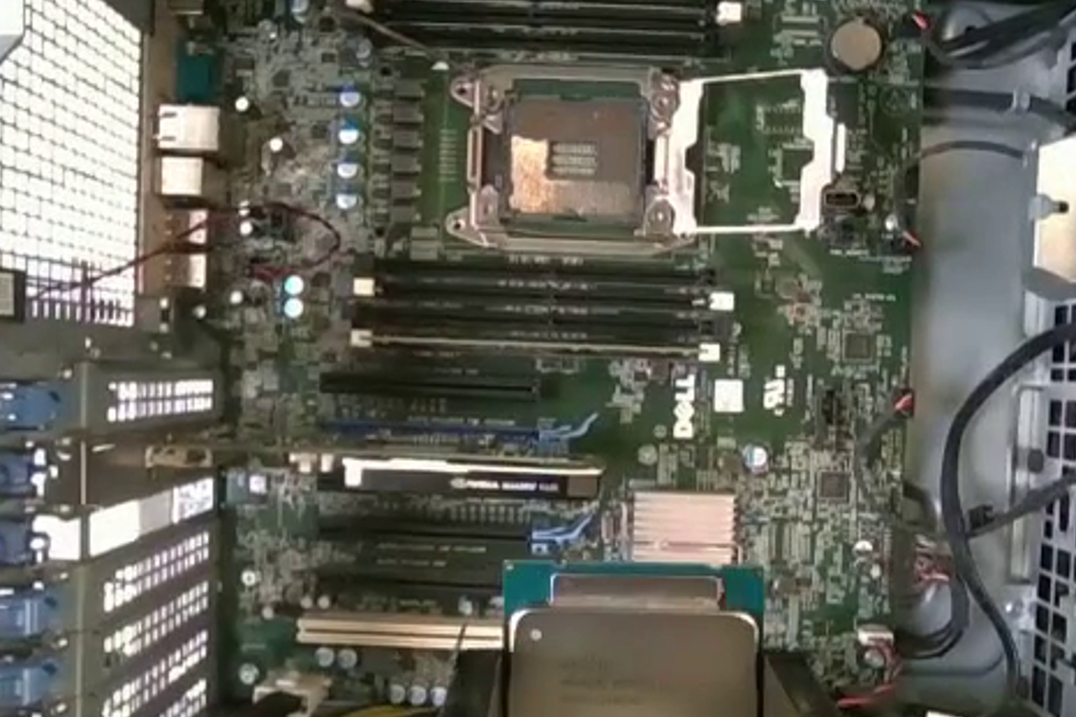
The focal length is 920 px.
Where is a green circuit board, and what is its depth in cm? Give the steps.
Position in the image: (556, 324)
Endpoints: (211, 317), (908, 323)
Size in the image = √((908 - 211)² + (323 - 317)²) = 697 px
Physical size ≈ 29.1 cm
Depth = focal length × physical size / size in the image = 920 × 29.1 / 697 = 38.4 cm
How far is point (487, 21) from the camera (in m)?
0.38
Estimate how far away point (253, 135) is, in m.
0.38
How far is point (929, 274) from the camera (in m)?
0.40
